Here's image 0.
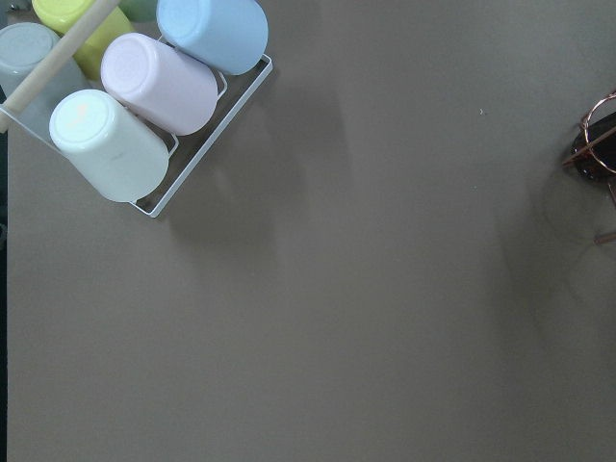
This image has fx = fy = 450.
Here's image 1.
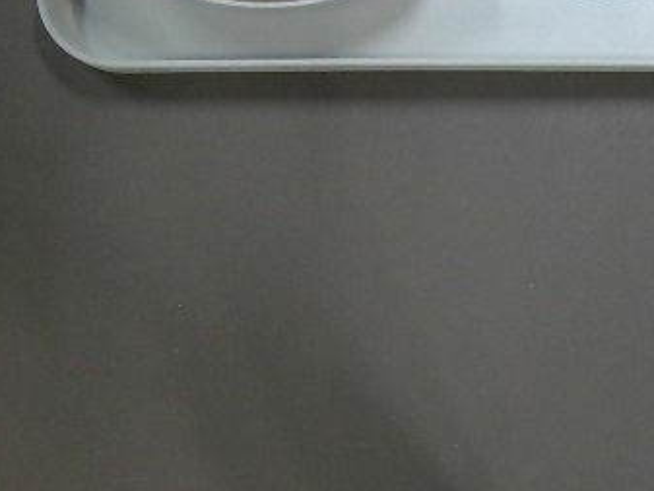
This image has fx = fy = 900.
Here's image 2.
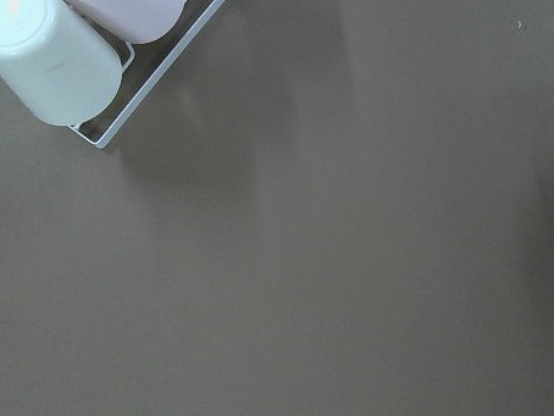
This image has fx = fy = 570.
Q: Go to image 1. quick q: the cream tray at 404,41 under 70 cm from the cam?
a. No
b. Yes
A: b.
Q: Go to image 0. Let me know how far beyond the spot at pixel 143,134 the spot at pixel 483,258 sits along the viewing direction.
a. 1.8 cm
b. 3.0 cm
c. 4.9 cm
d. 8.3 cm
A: d.
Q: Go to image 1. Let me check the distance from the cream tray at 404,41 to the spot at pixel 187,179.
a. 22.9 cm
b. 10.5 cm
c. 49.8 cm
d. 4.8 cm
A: b.
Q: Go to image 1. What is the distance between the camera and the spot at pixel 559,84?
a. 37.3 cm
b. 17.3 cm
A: a.
